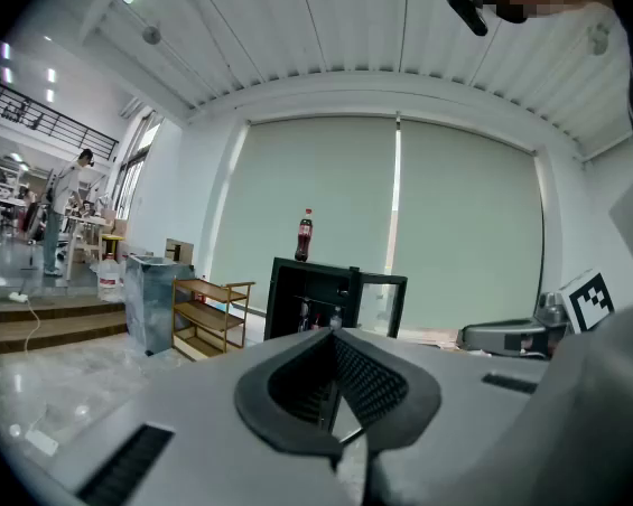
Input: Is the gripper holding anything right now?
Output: No, the gripper doesn't appear to be holding anything.
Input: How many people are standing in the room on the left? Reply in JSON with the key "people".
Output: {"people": 1}
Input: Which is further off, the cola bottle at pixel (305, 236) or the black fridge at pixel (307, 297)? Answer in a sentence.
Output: Between the cola bottle at pixel (305, 236) and the black fridge at pixel (307, 297), the greater distance from the camera belongs to the black fridge.
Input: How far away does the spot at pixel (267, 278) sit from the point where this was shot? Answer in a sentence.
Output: From the viewpoint of this photo, the spot at pixel (267, 278) is 1.62 m away.
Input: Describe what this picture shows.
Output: A wide-angle view over a gripper shows a bright white room with an open black cabinet that has a bottle of dark soda on top, a small shelved cart beside it, pale window blinds behind, and a person standing in the background on the left.
